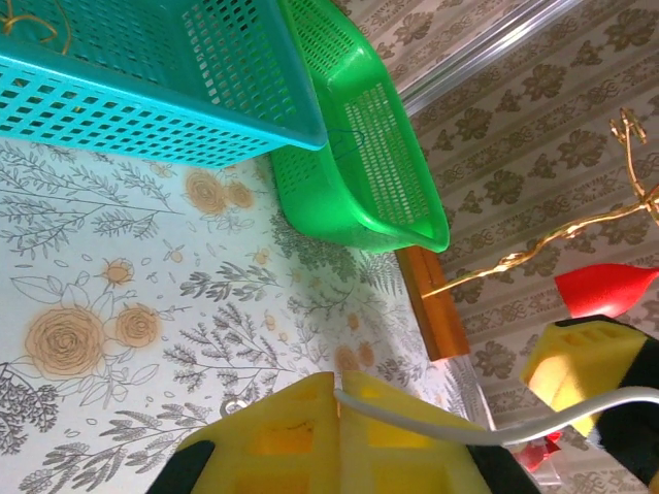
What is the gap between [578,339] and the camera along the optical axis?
0.184 meters

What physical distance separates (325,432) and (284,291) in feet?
1.060

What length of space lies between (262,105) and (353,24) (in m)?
0.325

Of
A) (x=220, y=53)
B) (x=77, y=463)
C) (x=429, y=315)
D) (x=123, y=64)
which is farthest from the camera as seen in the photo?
(x=429, y=315)

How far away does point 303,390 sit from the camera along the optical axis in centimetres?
8.2

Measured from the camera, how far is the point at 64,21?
312 mm

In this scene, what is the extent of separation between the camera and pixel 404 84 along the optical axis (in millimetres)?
813

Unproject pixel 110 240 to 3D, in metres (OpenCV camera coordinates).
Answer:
(-0.148, -0.004, 0.272)

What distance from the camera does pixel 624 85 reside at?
0.630m

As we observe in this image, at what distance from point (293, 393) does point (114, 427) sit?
0.199 metres

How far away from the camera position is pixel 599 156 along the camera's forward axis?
644mm

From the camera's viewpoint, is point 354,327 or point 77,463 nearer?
point 77,463

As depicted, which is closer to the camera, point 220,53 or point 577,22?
point 220,53

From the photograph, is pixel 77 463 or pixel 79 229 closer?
pixel 77 463

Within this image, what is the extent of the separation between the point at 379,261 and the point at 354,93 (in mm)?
292

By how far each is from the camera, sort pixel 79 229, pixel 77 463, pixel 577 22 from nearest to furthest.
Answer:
pixel 77 463
pixel 79 229
pixel 577 22

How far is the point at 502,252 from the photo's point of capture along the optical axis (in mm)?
723

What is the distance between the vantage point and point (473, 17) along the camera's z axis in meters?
0.692

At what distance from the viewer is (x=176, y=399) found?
0.857 ft

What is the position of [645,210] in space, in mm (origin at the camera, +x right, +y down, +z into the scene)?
(482, -55, 603)

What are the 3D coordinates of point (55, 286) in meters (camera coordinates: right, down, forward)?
(-0.160, 0.023, 0.234)

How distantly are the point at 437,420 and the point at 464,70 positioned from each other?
829mm

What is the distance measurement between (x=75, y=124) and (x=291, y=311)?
229 mm
